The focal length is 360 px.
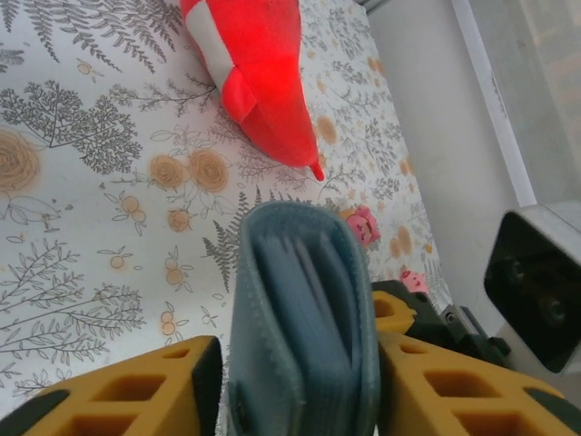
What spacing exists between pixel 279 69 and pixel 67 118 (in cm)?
16.7

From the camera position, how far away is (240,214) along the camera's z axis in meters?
0.327

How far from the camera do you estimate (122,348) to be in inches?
8.89

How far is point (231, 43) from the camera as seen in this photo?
0.930 ft

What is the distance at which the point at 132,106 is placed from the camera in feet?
0.900

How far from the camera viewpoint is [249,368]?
3.35 inches

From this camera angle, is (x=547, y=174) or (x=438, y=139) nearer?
(x=547, y=174)

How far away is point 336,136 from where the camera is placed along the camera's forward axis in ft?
1.602

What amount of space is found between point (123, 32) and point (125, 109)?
0.228 ft

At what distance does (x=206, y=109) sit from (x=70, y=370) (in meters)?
0.231

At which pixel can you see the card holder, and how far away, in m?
(300,318), 0.075 m

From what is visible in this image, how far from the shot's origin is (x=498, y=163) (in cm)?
66.7

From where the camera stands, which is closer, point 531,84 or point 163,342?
point 163,342

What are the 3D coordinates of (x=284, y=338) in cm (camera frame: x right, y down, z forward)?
(0.0, 2.5, 7.4)

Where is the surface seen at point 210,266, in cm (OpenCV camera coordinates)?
(-6.2, 3.9, 28.9)

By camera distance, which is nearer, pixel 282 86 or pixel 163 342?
pixel 163 342

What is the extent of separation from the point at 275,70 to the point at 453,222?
0.560 meters

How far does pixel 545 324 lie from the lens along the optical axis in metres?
0.114
